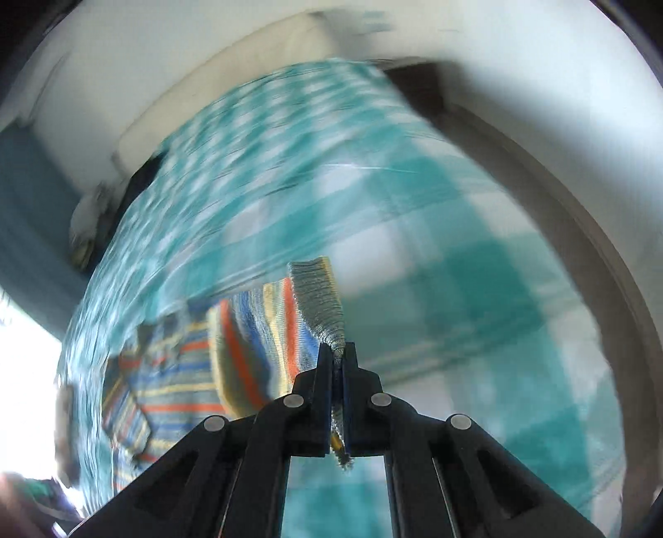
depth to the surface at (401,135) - 36 centimetres
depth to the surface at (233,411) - 21 centimetres
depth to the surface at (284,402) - 8 centimetres
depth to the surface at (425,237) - 24 centimetres
